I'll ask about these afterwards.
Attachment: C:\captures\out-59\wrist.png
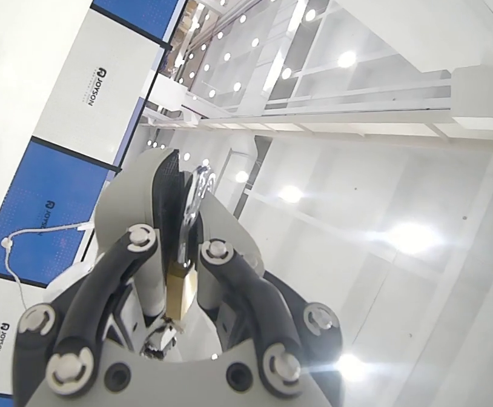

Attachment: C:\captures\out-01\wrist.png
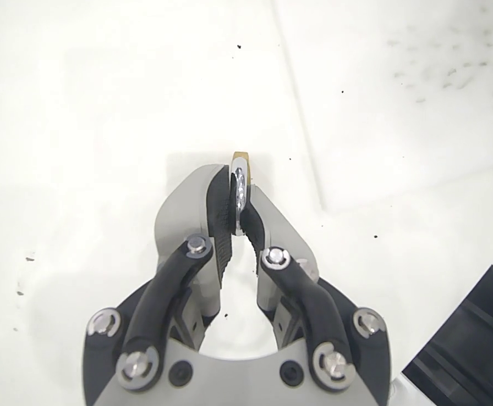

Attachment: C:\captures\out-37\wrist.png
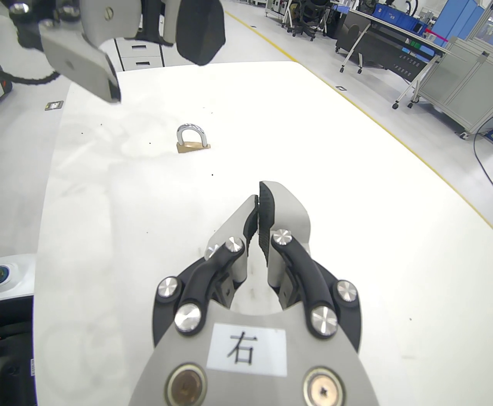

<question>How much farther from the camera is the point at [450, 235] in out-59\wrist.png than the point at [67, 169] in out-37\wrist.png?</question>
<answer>6.09 m</answer>
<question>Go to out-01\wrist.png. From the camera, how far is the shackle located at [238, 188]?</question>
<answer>0.12 m</answer>
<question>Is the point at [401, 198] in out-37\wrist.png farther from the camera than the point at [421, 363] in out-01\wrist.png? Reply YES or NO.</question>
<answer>NO</answer>
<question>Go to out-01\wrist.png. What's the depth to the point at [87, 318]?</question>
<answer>0.17 m</answer>
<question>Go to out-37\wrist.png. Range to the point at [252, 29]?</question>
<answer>3.36 m</answer>
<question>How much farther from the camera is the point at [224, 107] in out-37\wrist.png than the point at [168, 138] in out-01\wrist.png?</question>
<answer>0.21 m</answer>
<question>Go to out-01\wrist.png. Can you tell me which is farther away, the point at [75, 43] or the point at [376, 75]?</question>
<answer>the point at [376, 75]</answer>
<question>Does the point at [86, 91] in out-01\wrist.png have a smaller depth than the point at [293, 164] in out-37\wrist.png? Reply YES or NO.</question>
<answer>YES</answer>
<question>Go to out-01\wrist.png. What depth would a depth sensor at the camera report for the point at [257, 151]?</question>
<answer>0.17 m</answer>
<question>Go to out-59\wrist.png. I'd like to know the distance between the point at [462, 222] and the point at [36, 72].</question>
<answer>7.35 m</answer>
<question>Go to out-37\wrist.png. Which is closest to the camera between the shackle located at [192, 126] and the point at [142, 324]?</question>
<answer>the point at [142, 324]</answer>
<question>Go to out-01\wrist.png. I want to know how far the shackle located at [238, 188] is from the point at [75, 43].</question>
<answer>0.14 m</answer>
